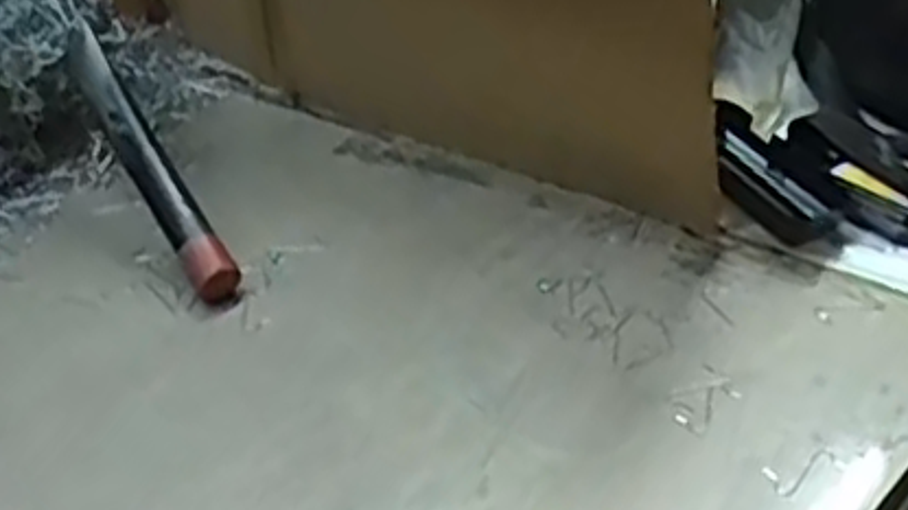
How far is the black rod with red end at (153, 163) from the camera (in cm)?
71.6
